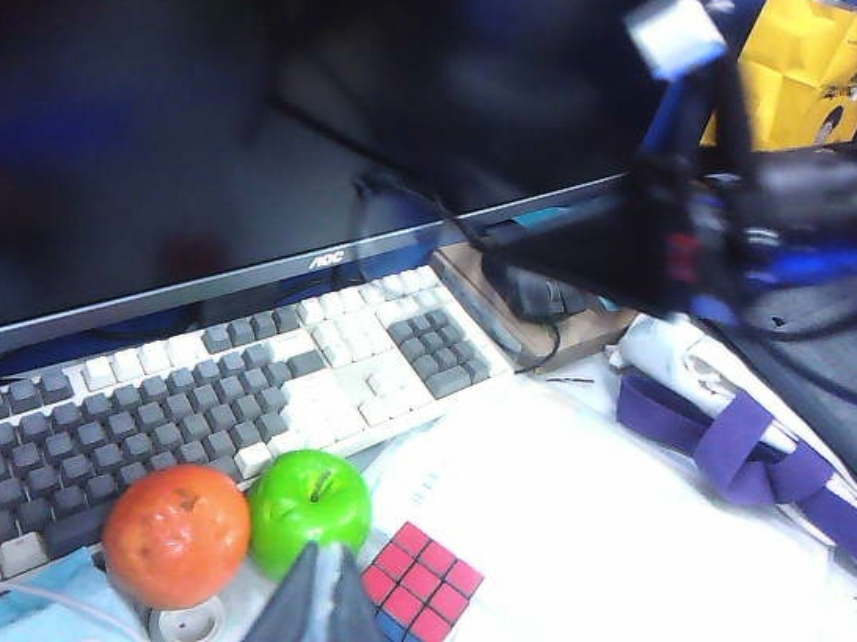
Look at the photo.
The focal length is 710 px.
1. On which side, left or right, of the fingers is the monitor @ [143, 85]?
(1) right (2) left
2
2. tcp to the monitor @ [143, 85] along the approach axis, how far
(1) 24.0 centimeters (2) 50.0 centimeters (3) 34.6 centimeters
1
